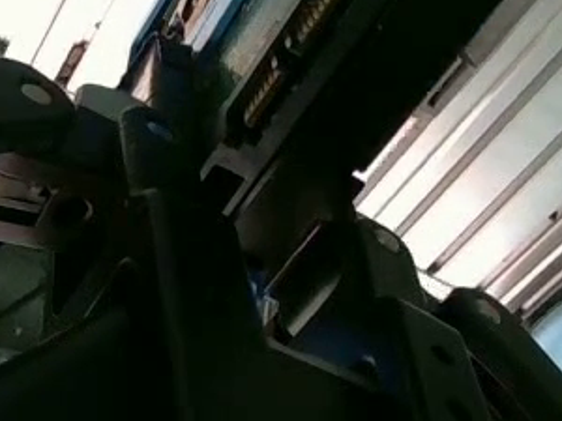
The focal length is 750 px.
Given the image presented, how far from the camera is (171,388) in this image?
73mm

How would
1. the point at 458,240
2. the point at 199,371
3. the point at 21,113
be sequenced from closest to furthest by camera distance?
the point at 199,371 → the point at 21,113 → the point at 458,240

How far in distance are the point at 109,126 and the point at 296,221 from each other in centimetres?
3.5

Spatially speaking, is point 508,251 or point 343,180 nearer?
point 343,180

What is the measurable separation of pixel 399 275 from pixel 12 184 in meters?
0.06

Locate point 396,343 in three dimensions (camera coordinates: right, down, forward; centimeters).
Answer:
(1.4, 1.7, 9.8)

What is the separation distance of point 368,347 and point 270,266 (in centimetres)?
2.9

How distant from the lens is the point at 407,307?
0.346 feet

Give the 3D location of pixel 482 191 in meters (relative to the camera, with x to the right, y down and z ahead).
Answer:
(0.127, -0.013, 0.497)

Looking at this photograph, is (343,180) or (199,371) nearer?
(199,371)

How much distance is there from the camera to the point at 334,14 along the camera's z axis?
0.365ft

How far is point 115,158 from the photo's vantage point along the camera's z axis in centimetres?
11.4

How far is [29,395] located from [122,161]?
0.158 ft

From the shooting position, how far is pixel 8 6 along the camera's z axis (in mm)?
396

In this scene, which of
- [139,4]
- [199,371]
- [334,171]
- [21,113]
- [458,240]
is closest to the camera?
[199,371]

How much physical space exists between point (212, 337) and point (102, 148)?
4.6 centimetres

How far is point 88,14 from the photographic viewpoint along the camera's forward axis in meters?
0.40

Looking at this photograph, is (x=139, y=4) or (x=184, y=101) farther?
(x=139, y=4)

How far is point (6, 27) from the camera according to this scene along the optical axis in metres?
0.40

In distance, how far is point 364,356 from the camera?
0.11 m

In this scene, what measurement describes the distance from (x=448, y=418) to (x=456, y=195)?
1.380 feet

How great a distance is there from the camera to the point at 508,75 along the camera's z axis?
0.45m

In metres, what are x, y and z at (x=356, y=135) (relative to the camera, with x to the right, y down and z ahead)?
(0.012, -0.012, 0.119)
